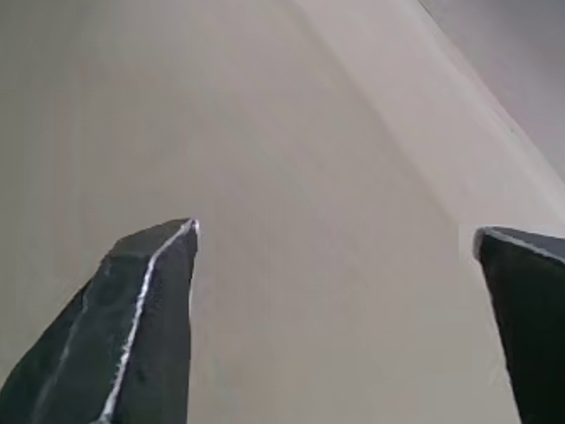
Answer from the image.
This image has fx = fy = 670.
**Question:** The surface at 532,245 vs the surface at 93,399: is the first one nearer the camera? Return a boolean.
**Answer:** False

**Question:** How far is the surface at 31,357 from where the picture was taken?
**Answer:** ~0.067 meters.

**Question:** how far away is the surface at 132,289 from the camera in this shot
**Answer:** ~0.074 meters.

**Question:** In this picture, how far from the camera is the surface at 562,374?
**Answer:** ~0.075 meters.

**Question:** Any idea how far the surface at 102,391 is from the surface at 93,399?
**Answer:** ~0.001 meters.

**Question:** How far is the surface at 31,357 to the surface at 135,391?
**Answer:** ~0.011 meters.

**Question:** The surface at 102,391 is how far from the camera?
**Answer:** ~0.063 meters.

**Question:** How far from the camera would you say the surface at 135,391 is?
**Answer:** ~0.067 meters.

